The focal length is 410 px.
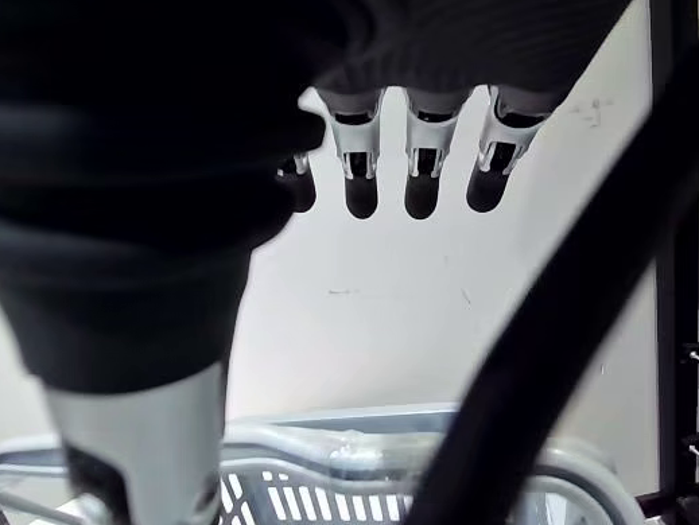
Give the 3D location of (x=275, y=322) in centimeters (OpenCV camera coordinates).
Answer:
(-11.8, 9.6, 65.0)

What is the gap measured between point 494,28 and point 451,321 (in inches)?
24.05

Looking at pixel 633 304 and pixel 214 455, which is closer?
pixel 214 455

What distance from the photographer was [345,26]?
0.186ft

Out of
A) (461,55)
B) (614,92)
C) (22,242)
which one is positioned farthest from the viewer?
(614,92)

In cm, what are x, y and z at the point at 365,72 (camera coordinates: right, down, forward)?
(0.3, -3.5, 7.6)

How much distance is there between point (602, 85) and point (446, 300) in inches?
14.68

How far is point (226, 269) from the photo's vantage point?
62 millimetres

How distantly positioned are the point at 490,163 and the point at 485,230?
47.8 centimetres

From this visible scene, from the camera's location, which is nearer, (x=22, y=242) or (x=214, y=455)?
(x=22, y=242)

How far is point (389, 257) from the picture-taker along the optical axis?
625mm

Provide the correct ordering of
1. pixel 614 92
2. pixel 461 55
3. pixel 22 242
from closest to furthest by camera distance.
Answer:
pixel 22 242 → pixel 461 55 → pixel 614 92

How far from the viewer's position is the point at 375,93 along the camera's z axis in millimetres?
123

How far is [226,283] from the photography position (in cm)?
6.3

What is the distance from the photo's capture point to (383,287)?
63.6cm

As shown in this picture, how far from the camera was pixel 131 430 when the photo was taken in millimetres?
64

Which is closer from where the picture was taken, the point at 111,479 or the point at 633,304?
the point at 111,479

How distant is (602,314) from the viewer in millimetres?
56

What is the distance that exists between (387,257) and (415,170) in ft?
1.475

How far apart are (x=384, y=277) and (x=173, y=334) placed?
1.897 feet

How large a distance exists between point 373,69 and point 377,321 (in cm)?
58.9

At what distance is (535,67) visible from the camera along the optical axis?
0.078 metres

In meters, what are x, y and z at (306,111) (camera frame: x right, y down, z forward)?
(-0.007, -0.023, 0.064)
